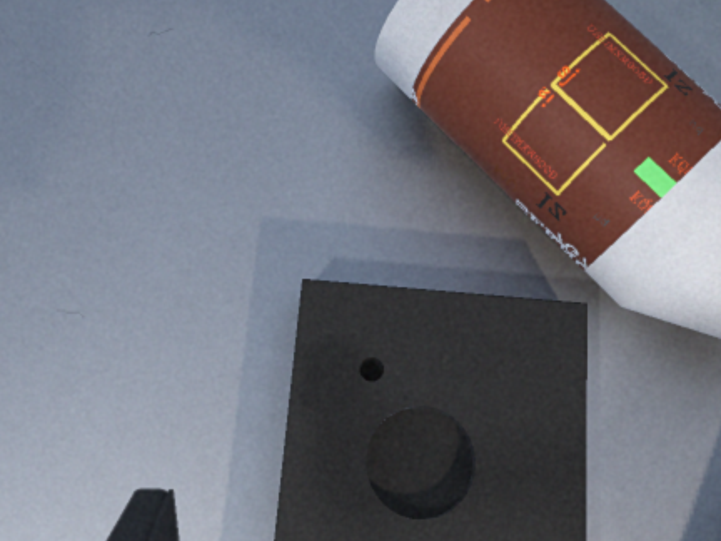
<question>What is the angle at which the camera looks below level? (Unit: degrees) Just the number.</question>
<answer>75</answer>
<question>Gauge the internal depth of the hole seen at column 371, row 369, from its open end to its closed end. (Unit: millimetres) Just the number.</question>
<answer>11</answer>
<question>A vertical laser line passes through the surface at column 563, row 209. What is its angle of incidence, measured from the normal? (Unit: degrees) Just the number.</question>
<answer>70</answer>
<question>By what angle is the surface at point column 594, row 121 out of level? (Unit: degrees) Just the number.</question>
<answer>23</answer>
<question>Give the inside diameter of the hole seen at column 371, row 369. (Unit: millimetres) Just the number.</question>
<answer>6</answer>
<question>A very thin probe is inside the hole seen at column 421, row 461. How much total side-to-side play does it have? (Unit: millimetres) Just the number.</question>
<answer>27</answer>
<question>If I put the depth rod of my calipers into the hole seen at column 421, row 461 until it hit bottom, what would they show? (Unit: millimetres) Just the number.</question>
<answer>5</answer>
